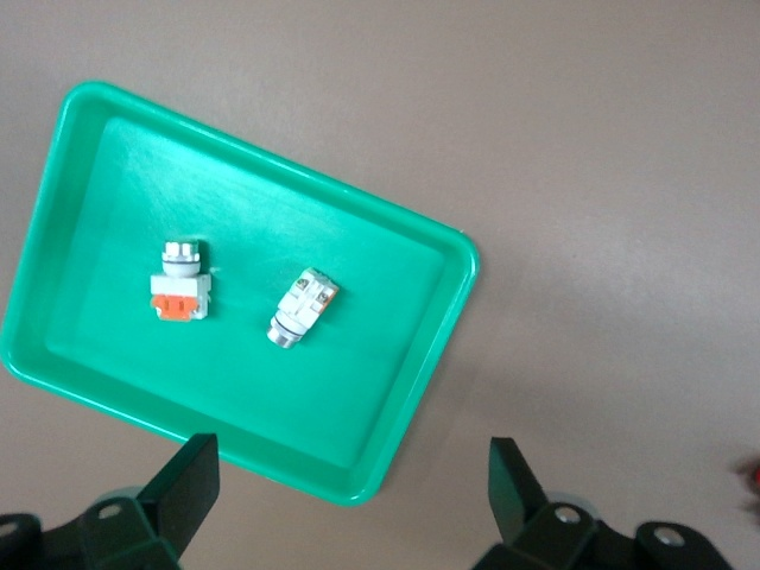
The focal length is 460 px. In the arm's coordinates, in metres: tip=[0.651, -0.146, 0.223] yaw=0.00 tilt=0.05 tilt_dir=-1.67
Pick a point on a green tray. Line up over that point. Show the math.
Green tray: at (315, 415)
Where the gripper would land: (373, 326)
Gap right in the image ≈ -0.053 m
Gap up in the image ≈ -0.080 m
Image right, in the arm's axes = (cos(yaw), sin(yaw)) = (cos(0.00), sin(0.00)) = (1.000, 0.000)
Image up, in the arm's axes = (-sin(yaw), cos(yaw)) = (0.000, 1.000)
Move = gap right × image right + gap up × image up = -0.053 × (1.000, 0.000) + (-0.080) × (0.000, 1.000) = (-0.053, -0.080) m
New position = tip + move = (0.651, -0.146) + (-0.053, -0.080) = (0.598, -0.226) m
Length of the move = √((-0.053)² + (-0.080)²) = 0.096 m
Lined up to begin with (within 0.02 m)? 0.096 ≥ 0.02, so no
